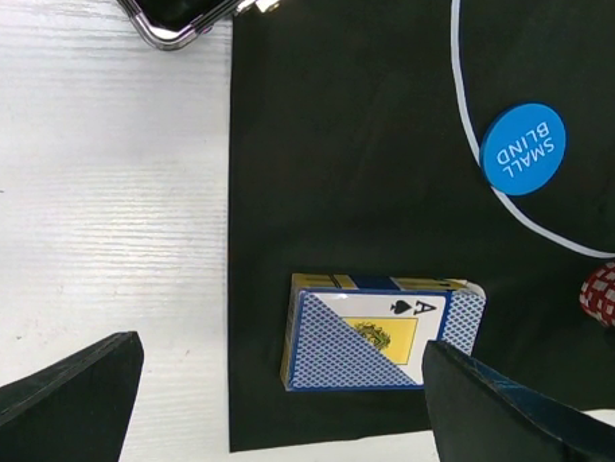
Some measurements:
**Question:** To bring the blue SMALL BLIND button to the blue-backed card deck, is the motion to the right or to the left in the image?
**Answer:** left

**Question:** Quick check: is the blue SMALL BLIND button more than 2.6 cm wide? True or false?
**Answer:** true

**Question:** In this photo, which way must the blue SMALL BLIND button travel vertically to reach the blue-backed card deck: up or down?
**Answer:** down

